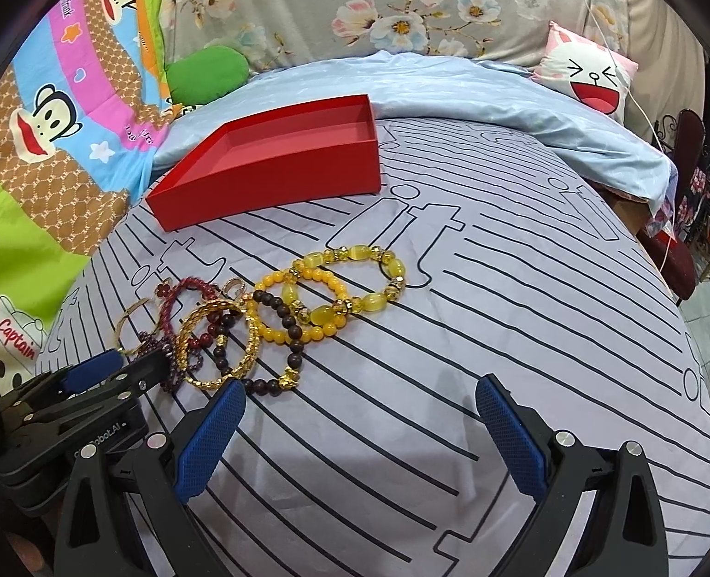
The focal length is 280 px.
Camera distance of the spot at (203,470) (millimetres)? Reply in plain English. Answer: In this image, the depth of the spot at (203,470) is roughly 66 mm.
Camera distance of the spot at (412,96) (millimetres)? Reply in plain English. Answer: In this image, the depth of the spot at (412,96) is roughly 383 mm.
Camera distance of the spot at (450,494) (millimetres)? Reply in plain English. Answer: In this image, the depth of the spot at (450,494) is roughly 93 mm.
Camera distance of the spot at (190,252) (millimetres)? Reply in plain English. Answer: In this image, the depth of the spot at (190,252) is roughly 227 mm.
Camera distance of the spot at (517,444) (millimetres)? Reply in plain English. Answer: In this image, the depth of the spot at (517,444) is roughly 68 mm.
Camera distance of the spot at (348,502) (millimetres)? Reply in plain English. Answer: In this image, the depth of the spot at (348,502) is roughly 97 mm.
